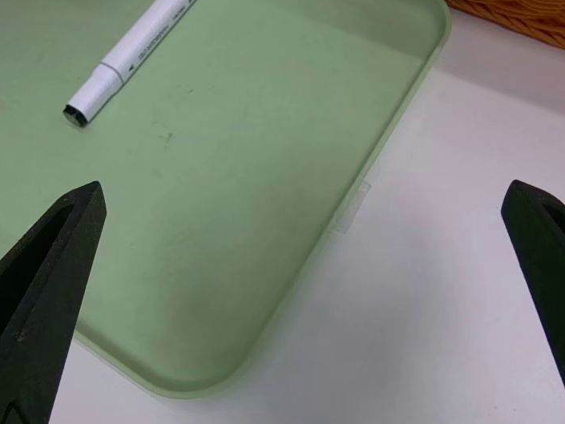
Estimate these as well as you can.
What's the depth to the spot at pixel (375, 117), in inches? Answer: The depth is 11.3 in.
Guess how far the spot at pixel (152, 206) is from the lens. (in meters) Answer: Depth: 0.272 m.
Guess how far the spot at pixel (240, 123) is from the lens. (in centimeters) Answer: Approximately 29.0 cm.
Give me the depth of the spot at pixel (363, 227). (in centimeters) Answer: Estimated at 26.2 cm.
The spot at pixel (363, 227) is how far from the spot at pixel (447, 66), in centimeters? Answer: 11.2 cm
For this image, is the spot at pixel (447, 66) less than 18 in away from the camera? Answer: Yes.
